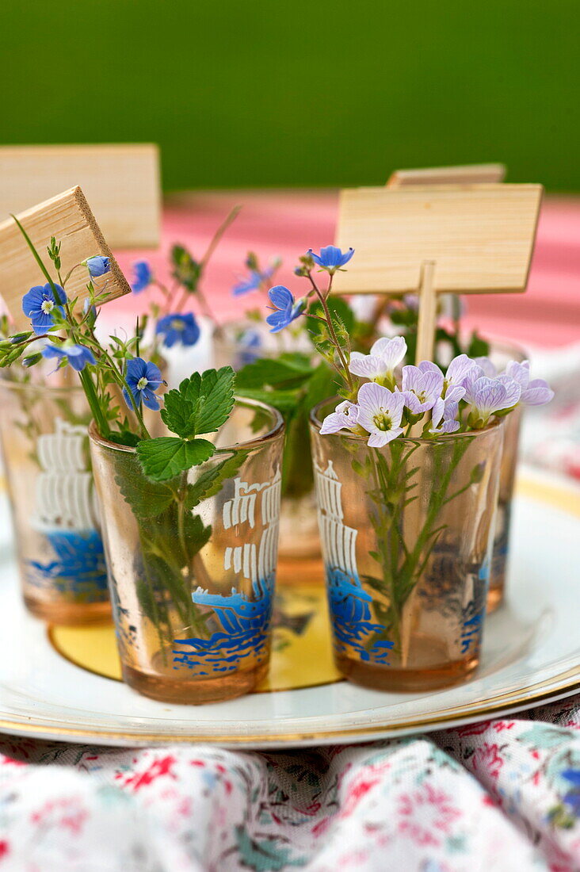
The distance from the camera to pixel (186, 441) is 0.333m.
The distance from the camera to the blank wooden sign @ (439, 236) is 0.382m.
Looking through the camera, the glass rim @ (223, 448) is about 0.333m away.
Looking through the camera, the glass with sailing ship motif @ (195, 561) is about 0.341m away.
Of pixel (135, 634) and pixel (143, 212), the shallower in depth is pixel (135, 634).
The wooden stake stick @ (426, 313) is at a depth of 0.380m.
